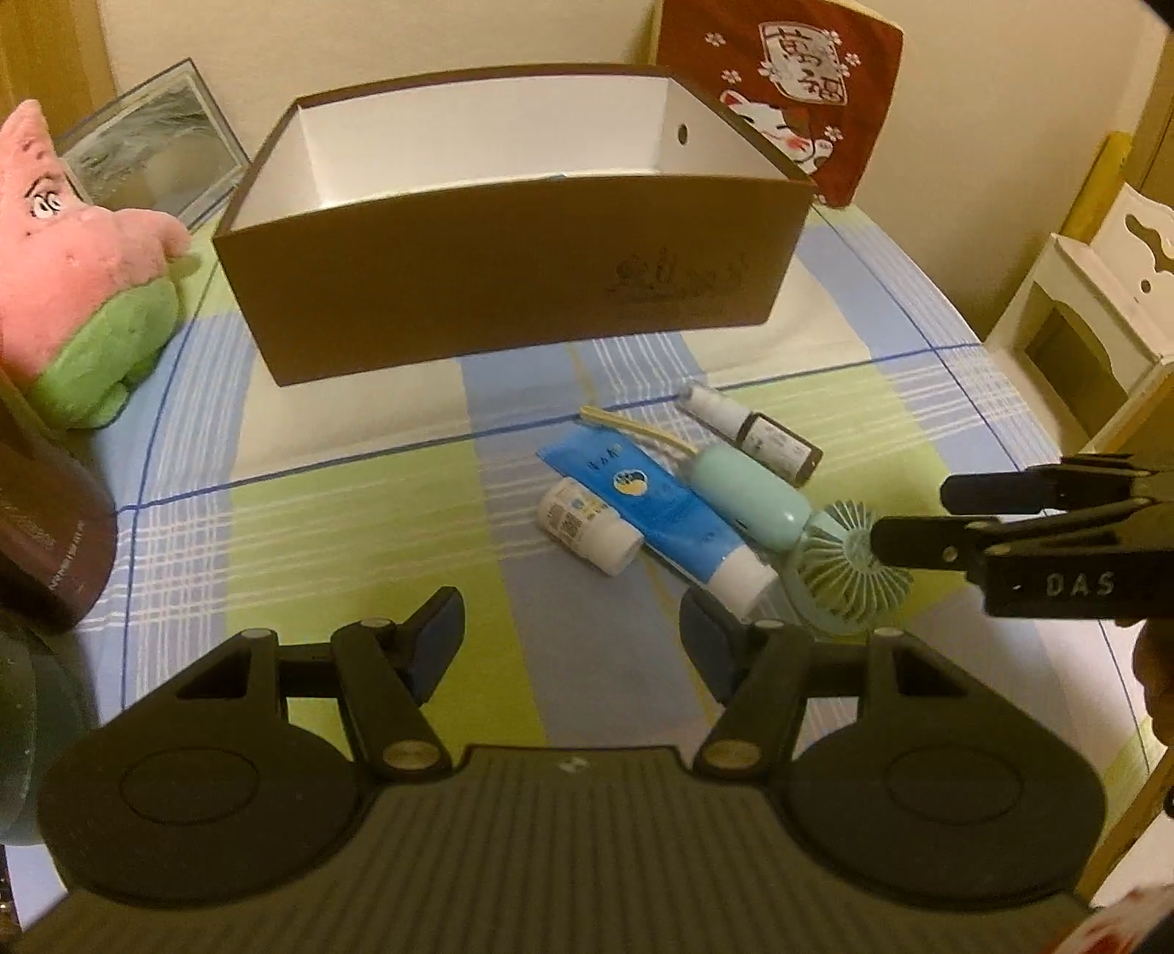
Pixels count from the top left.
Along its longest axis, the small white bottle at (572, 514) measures 2.0 inches.
